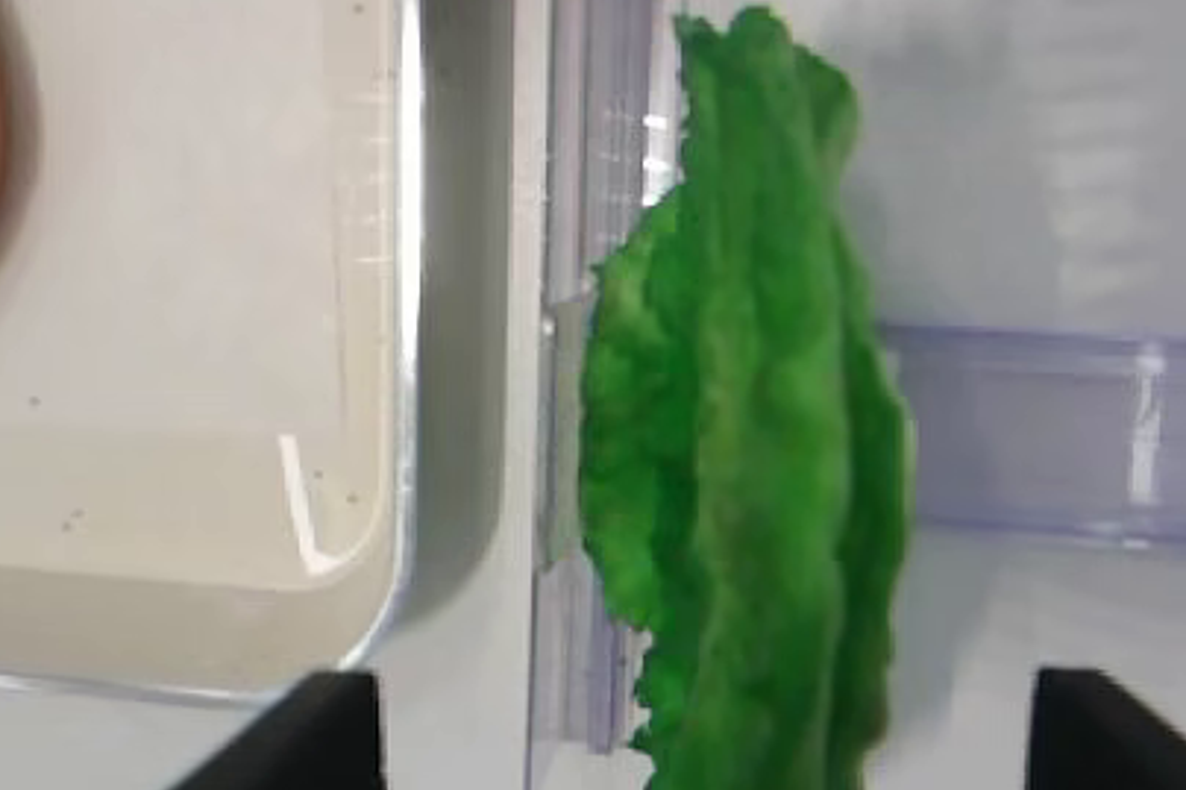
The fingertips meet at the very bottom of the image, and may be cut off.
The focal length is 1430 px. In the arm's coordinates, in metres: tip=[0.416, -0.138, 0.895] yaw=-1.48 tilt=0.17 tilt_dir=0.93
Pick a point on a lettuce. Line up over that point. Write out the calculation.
Lettuce: pixel (741, 409)
Where the gripper would land: (722, 684)
Gap right in the picture ≈ 0.001 m
Gap up in the picture ≈ 0.025 m
Picture right, in the arm's axes = (cos(yaw), sin(yaw)) = (cos(-1.48), sin(-1.48)) = (0.091, -0.996)
Picture up, in the arm's axes = (-sin(yaw), cos(yaw)) = (0.996, 0.091)
Move = gap right · picture right + gap up · picture up = 0.001 · (0.091, -0.996) + 0.025 · (0.996, 0.091) = (0.025, 0.001) m
New position = tip + move = (0.416, -0.138) + (0.025, 0.001) = (0.441, -0.137) m
Distance to move = √(0.025² + 0.001²) = 0.025 m
Lined up to begin with (within 0.02 m)? 0.025 ≥ 0.02, so no
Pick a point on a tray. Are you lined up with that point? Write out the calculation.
Tray: pixel (127, 471)
Where the gripper would land: (722, 684)
Gap right in the picture ≈ -0.112 m
Gap up in the picture ≈ -0.010 m, ignoring height (the point only appears above the landing spot because of the viewpoint)
Picture right, in the arm's axes = (cos(yaw), sin(yaw)) = (cos(-1.48), sin(-1.48)) = (0.091, -0.996)
Picture up, in the arm's axes = (-sin(yaw), cos(yaw)) = (0.996, 0.091)
Move = gap right · picture right + gap up · picture up = -0.112 · (0.091, -0.996) + (-0.010) · (0.996, 0.091) = (-0.020, 0.111) m
New position = tip + move = (0.416, -0.138) + (-0.020, 0.111) = (0.396, -0.027) m
Distance to move = √((-0.020)² + 0.111²) = 0.113 m
Lined up (within 0.02 m)? 0.113 ≥ 0.02, so no
